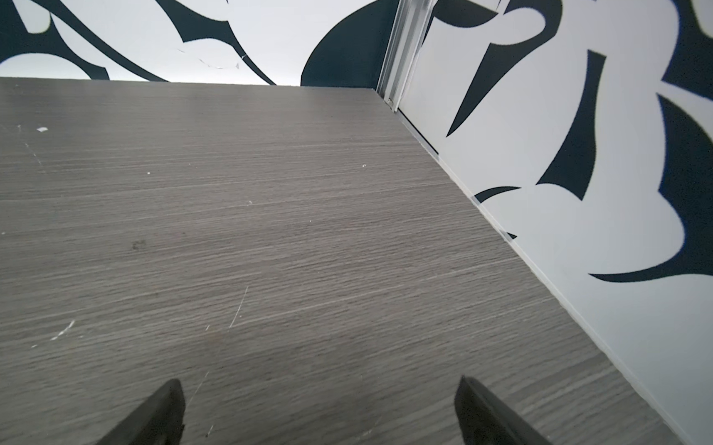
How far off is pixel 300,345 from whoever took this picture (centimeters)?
16.3 centimeters
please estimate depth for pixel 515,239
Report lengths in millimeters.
349 millimeters
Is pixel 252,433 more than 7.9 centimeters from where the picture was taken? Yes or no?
Yes
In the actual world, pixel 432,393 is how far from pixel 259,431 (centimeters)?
9.9 centimeters
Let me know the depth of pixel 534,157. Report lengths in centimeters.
31.9 centimeters
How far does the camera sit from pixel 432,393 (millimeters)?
166 millimeters
